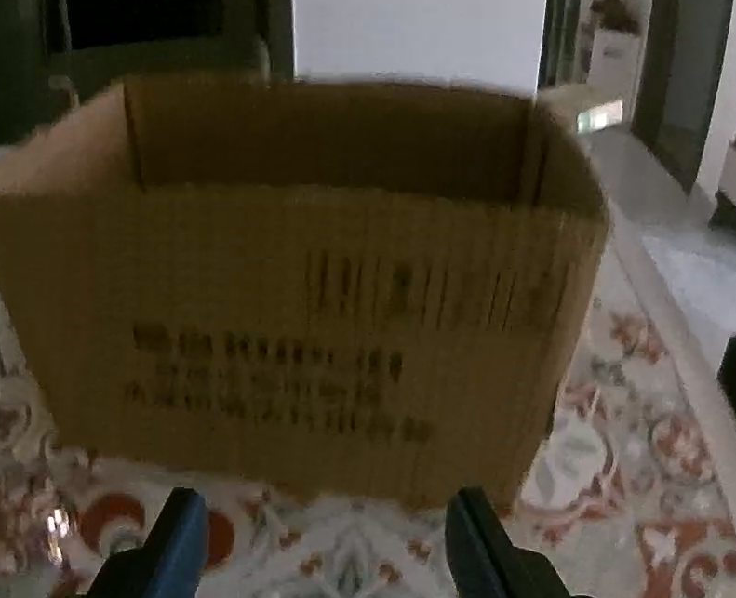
Measured from the camera, the surface at (683,256) is 1.969 meters away.
For the surface at (34,176) versus the surface at (628,96), the deeper object is the surface at (628,96).
From the lens, the surface at (191,393) is about 0.222 meters away.
In camera coordinates, the surface at (391,582) has a depth of 0.220 meters.
The distance between the lens and the surface at (228,384) is 0.216 meters.
